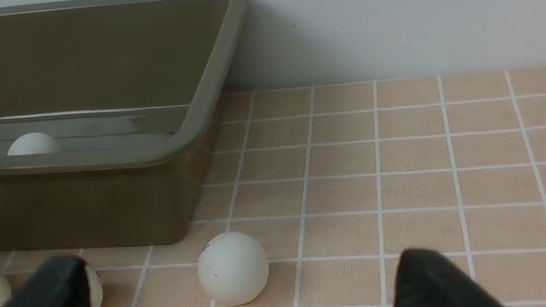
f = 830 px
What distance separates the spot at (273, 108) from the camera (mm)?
about 646 mm

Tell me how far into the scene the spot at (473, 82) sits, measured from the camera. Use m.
about 0.634 m

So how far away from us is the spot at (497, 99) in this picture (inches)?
about 24.0 in

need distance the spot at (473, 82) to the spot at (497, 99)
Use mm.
about 30 mm

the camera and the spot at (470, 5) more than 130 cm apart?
no

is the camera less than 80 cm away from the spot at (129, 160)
yes

